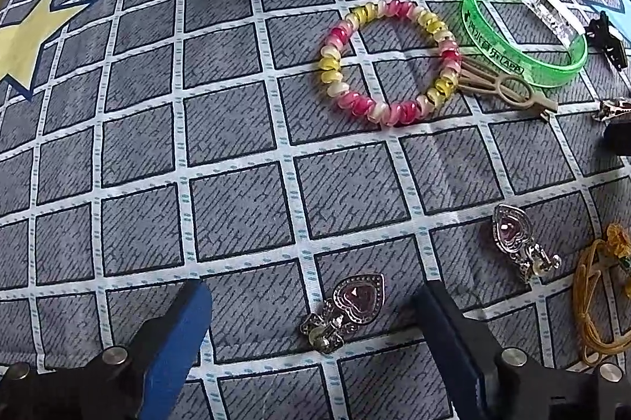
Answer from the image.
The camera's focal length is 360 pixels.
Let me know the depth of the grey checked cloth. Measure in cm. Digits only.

13.6

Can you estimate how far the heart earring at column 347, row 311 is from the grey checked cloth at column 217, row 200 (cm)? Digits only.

6.4

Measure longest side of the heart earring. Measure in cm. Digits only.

3.4

